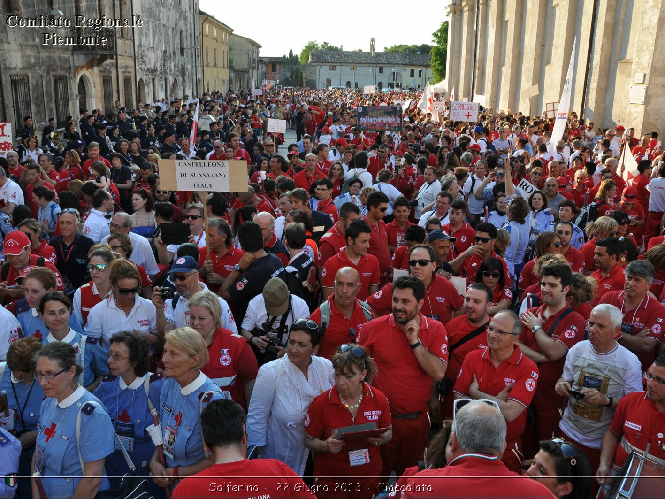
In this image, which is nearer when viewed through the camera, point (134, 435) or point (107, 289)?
point (134, 435)

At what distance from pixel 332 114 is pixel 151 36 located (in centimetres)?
1655

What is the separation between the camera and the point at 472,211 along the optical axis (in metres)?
10.4

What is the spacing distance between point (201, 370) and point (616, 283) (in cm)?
434

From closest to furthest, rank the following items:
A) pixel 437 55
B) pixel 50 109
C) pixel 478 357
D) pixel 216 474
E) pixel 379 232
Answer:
pixel 216 474
pixel 478 357
pixel 379 232
pixel 50 109
pixel 437 55

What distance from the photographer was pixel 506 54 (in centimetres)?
3428

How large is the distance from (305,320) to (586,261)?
4267 millimetres

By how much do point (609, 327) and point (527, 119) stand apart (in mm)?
22694

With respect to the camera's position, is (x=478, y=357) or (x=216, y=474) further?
(x=478, y=357)

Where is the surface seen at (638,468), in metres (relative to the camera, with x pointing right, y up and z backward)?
(1.88, -1.34, -3.51)

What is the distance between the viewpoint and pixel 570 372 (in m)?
4.45

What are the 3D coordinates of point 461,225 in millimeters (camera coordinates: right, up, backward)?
(1651, 307, -7299)

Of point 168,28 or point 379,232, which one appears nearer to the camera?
point 379,232

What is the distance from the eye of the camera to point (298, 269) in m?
6.23

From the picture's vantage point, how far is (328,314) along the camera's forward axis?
199 inches

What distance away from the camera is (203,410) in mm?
3238

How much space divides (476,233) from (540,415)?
2.33 m

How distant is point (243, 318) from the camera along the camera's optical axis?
561cm

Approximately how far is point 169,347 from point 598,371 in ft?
10.4

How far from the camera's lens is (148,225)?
807 centimetres

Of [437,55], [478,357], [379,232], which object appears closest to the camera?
[478,357]

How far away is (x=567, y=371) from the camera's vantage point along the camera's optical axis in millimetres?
4474

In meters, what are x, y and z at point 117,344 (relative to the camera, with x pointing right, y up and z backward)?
(-1.51, -0.67, -3.95)
